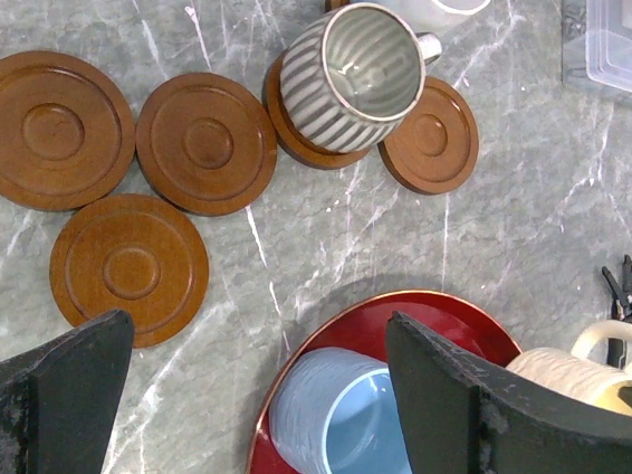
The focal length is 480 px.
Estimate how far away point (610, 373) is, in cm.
34.8
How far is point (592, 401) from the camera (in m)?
0.340
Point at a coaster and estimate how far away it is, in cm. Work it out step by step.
Location: (48, 124)
Edge pixels: (47, 51), (47, 209)
Span in the image = 209 - 51 = 158 px
Actual span: about 10.8 cm
Depth = focal length * actual span / span in the image = 480 * 10.8 / 158 = 32.8 cm
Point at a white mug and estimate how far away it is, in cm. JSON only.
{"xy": [587, 381], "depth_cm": 34.9}
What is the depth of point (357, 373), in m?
0.312
